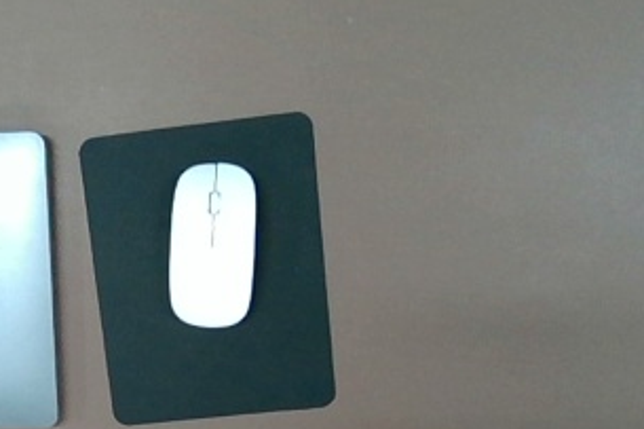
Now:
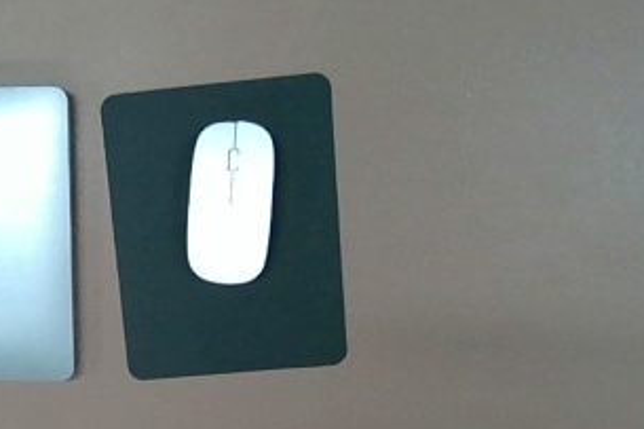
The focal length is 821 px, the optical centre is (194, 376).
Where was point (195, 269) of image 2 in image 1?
[178, 313]
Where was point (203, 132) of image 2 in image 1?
[183, 174]
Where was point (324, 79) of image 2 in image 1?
[305, 118]
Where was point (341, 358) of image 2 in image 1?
[329, 400]
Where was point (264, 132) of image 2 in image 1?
[246, 173]
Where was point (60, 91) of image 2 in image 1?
[37, 136]
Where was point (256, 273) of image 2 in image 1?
[241, 316]
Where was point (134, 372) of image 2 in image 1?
[119, 418]
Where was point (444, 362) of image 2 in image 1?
[435, 402]
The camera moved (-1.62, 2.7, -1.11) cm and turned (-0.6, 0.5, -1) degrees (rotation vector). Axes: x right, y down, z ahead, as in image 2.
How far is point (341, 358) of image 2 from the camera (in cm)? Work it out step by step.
In image 1: (329, 400)
Lens distortion: small
With the camera's turn undone = (329, 400) rotated by (0.6, -0.5, 1) degrees = (321, 394)
Shift in y = 394 − 358 = 36 px
Pixels from centre = 394 − 376 = 18 px
Depth = (focal length × move down − pixels from centre × move ahead) ÷ shift = (821 × 2.7 − 18 × (-1.11)) ÷ 36 = (2216.7 − (-19.98)) ÷ 36 = 2236.68 ÷ 36 = 62.1 cm
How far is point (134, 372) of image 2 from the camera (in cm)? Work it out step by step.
In image 1: (119, 418)
Lens distortion: small
With the camera's turn undone = (119, 418) rotated by (0.6, -0.5, 1) degrees = (111, 408)
Shift in y = 408 − 372 = 36 px
Pixels from centre = 408 − 376 = 32 px
Depth = (focal length × move down − pixels from centre × move ahead) ÷ shift = (821 × 2.7 − 32 × (-1.11)) ÷ 36 = (2216.7 − (-35.52)) ÷ 36 = 2252.22 ÷ 36 = 62.6 cm
